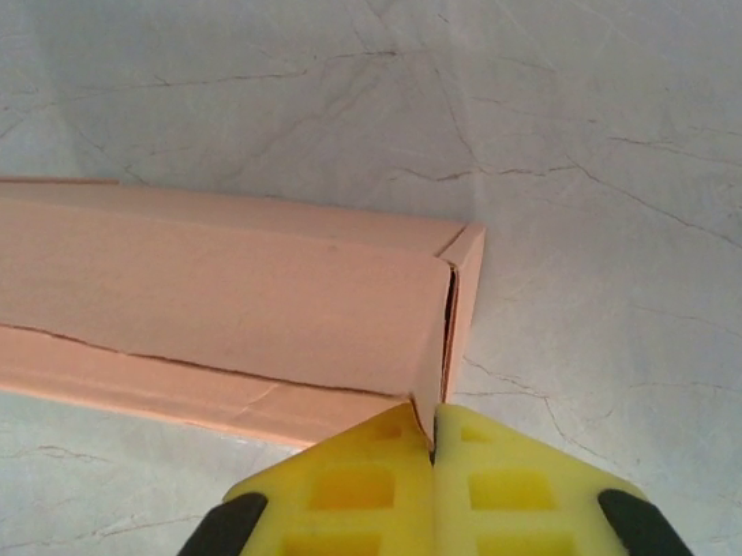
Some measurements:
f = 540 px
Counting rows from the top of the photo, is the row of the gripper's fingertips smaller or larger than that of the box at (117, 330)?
Larger
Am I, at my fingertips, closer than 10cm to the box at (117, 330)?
Yes
